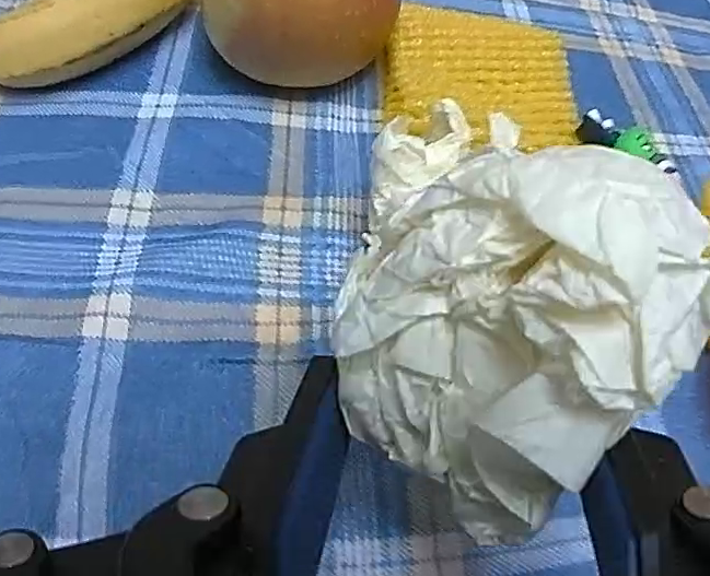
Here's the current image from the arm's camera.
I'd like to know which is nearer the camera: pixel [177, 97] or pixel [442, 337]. Pixel [442, 337]
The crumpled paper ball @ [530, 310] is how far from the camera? 8.3 centimetres
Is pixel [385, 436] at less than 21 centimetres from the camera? Yes
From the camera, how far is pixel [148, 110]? 22.0 centimetres
